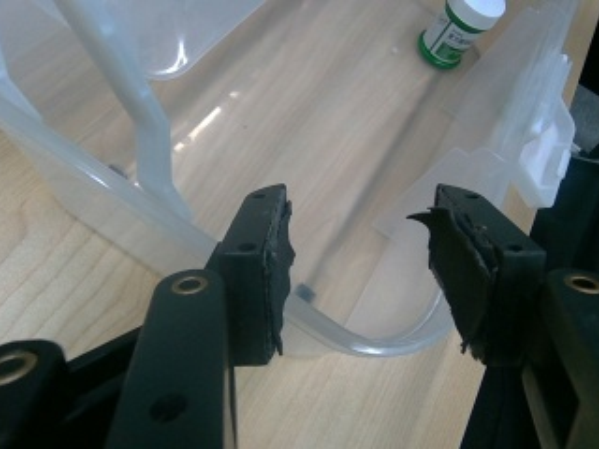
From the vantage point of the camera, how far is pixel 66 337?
19.2 centimetres

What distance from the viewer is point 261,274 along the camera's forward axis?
0.259ft

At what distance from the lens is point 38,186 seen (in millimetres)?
213

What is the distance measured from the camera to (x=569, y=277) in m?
0.07

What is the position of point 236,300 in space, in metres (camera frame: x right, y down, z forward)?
(-0.012, 0.015, 0.080)

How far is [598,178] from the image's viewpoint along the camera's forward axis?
33.3 cm

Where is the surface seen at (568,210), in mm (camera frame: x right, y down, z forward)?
(217, -11, 311)

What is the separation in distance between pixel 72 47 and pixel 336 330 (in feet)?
0.77

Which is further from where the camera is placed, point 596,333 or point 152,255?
point 152,255

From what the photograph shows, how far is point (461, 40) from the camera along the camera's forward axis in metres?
0.29

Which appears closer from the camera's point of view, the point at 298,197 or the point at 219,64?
the point at 298,197

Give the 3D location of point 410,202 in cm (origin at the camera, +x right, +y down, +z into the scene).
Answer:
(7.1, -1.4, 25.4)

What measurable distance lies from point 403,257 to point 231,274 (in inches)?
7.31

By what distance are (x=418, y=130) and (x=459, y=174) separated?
126mm

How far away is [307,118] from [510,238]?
206 millimetres

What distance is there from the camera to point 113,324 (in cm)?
19.8

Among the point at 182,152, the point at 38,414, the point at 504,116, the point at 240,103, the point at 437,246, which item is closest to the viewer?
the point at 38,414

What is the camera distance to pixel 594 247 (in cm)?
27.9

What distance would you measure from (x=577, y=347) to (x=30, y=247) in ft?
0.73

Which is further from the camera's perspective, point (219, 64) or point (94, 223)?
point (219, 64)

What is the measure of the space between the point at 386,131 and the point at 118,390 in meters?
0.25

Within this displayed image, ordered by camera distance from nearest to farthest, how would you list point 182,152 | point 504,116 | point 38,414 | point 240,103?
point 38,414 < point 504,116 < point 182,152 < point 240,103

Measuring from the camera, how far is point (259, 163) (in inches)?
9.76
